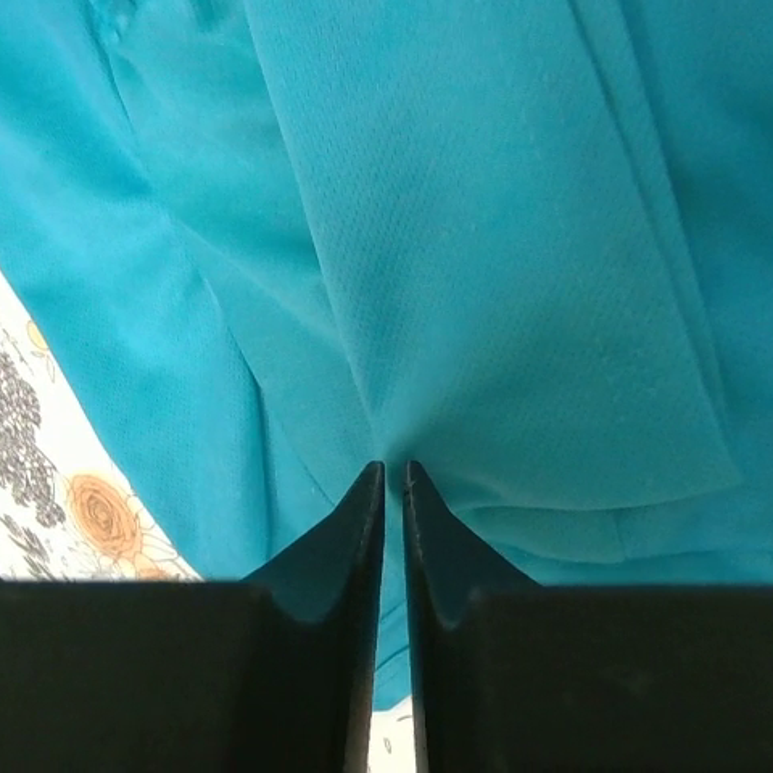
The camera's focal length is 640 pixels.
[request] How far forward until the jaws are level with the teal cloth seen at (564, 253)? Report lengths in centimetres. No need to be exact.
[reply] For the fingertips to be even with the teal cloth seen at (564, 253), the arm must advance 2 cm.
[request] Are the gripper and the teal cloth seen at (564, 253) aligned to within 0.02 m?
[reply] no
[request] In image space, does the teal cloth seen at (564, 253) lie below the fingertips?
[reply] No.
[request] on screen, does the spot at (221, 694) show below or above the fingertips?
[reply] In the photo, the spot at (221, 694) is below the fingertips.
